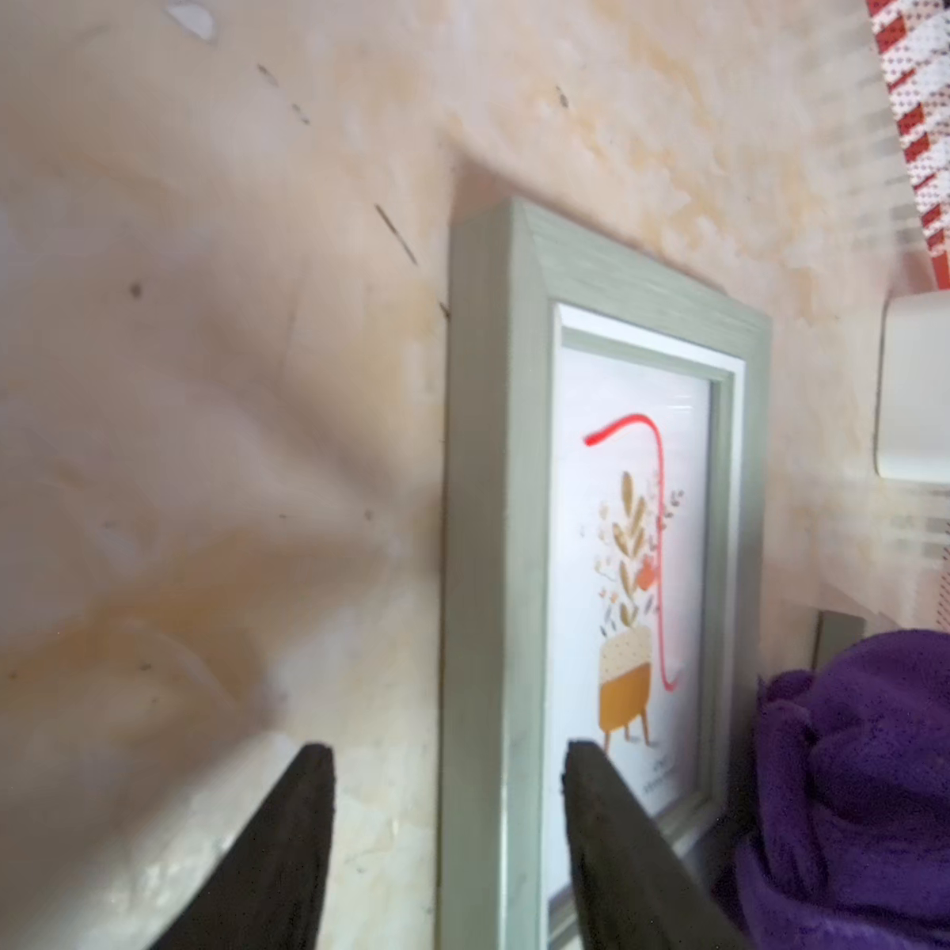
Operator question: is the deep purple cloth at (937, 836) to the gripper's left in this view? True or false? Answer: false
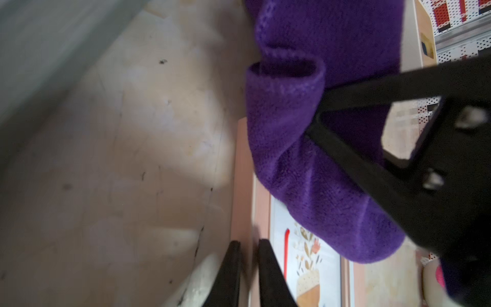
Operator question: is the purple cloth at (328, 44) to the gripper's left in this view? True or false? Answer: false
